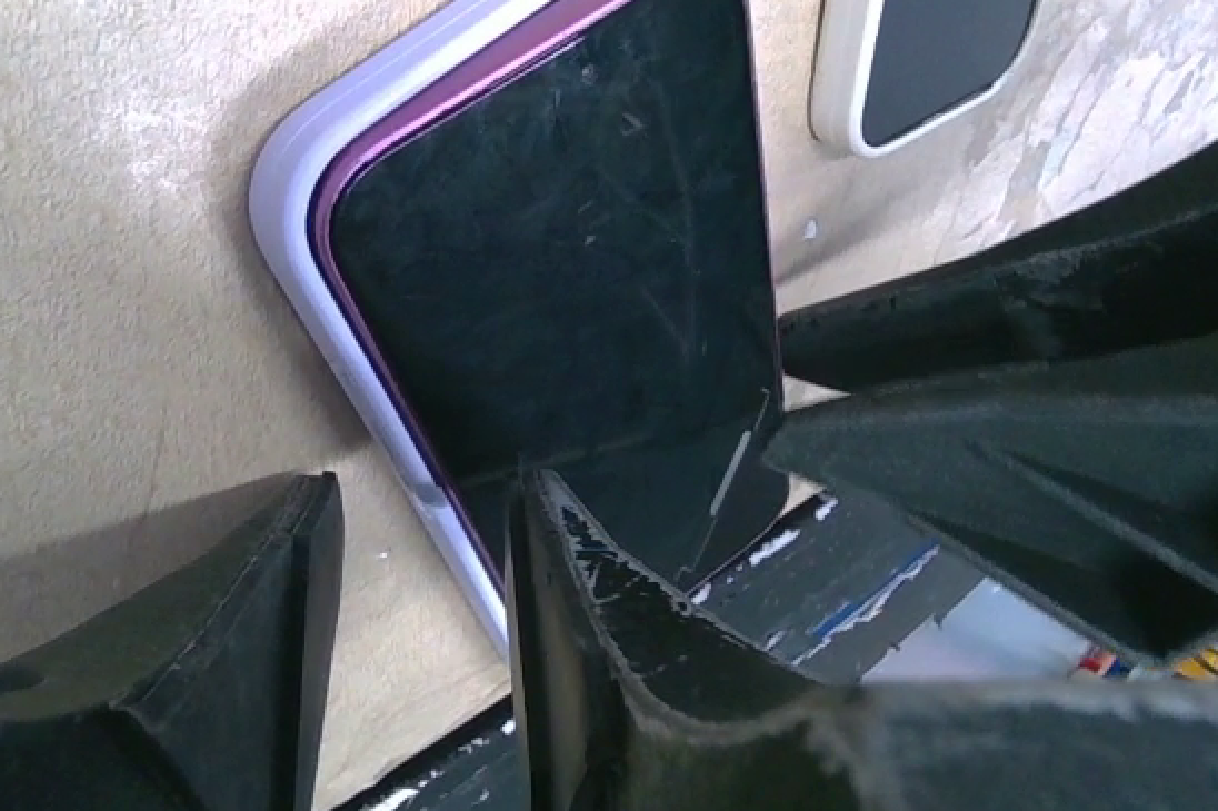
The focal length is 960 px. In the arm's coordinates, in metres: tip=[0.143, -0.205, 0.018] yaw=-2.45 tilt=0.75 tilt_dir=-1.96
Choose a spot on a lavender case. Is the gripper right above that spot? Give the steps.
Lavender case: at (454, 63)
Spot straight below the gripper: (426, 490)
Gap right in the image: about 0.007 m
Gap up in the image: about 0.064 m
Image right, in the arm's axes = (cos(yaw), sin(yaw)) = (cos(-2.45), sin(-2.45)) = (-0.770, -0.638)
Image up, in the arm's axes = (-sin(yaw), cos(yaw)) = (0.638, -0.770)
Move = gap right * image right + gap up * image up = 0.007 * (-0.770, -0.638) + 0.064 * (0.638, -0.770) = (0.035, -0.054) m
Target = tip + move = (0.143, -0.205) + (0.035, -0.054) = (0.178, -0.259) m
Length of the move = sqrt(0.035^2 + (-0.054)^2) = 0.064 m
Lined up (within 0.02 m)? 0.064 >= 0.02, so no
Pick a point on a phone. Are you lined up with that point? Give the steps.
Phone: at (541, 256)
Spot straight below the gripper: (426, 490)
Gap right in the image: about 0.019 m
Gap up in the image: about 0.037 m
Image right, in the arm's axes = (cos(yaw), sin(yaw)) = (cos(-2.45), sin(-2.45)) = (-0.770, -0.638)
Image up, in the arm's axes = (-sin(yaw), cos(yaw)) = (0.638, -0.770)
Move = gap right * image right + gap up * image up = 0.019 * (-0.770, -0.638) + 0.037 * (0.638, -0.770) = (0.009, -0.041) m
Target = tip + move = (0.143, -0.205) + (0.009, -0.041) = (0.152, -0.246) m
Length of the move = sqrt(0.009^2 + (-0.041)^2) = 0.042 m
Lined up (within 0.02 m)? 0.042 >= 0.02, so no
